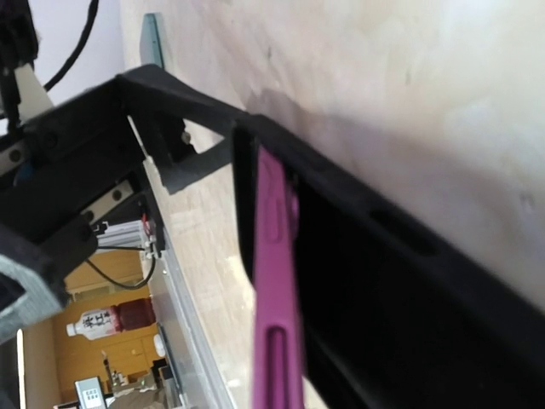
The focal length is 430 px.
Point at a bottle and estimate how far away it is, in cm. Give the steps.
Position in the image: (129, 315)
Endpoints: (106, 307), (113, 334)
Apparent size = √((113 - 106)² + (334 - 307)²) = 28 px
True size ≈ 6.9 cm
Distance = focal length · true size / apparent size = 430 · 6.9 / 28 = 106.0 cm
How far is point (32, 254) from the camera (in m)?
0.11
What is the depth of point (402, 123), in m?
0.09
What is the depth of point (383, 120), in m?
0.10
